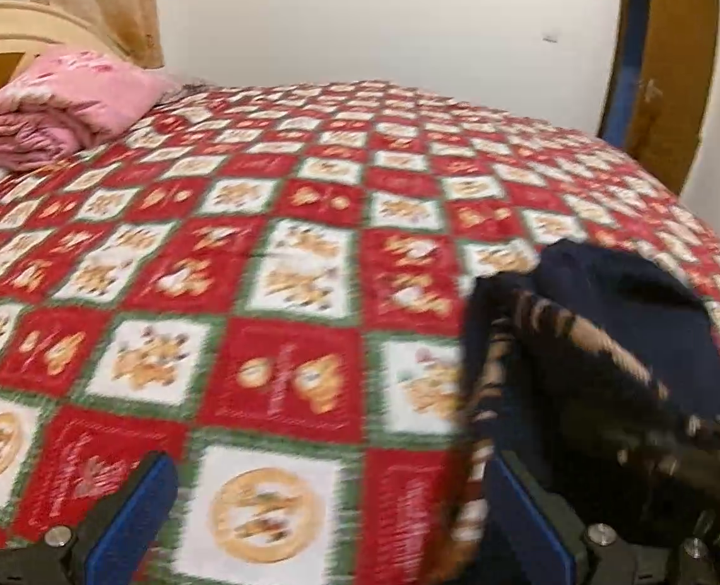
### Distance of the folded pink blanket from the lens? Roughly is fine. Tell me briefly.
57 centimetres from the camera.

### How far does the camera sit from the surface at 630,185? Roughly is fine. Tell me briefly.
Somewhere near 70 centimetres.

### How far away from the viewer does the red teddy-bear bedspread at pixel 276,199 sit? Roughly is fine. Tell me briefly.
The depth is 43 centimetres.

